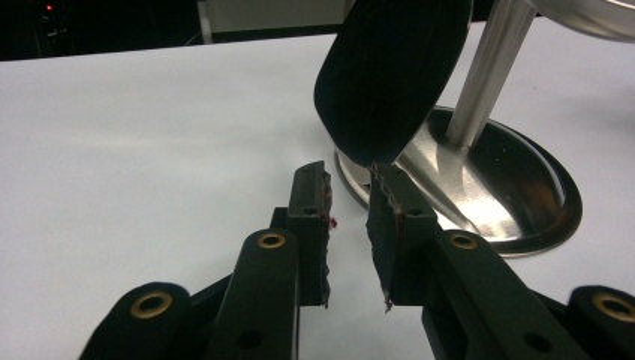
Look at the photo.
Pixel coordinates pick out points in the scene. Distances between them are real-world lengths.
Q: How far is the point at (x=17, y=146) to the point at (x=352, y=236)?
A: 20.7 cm
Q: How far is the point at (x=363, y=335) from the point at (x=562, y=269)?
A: 10.2 cm
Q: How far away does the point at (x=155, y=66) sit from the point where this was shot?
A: 29.1 cm
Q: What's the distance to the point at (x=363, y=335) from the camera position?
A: 12.1 cm
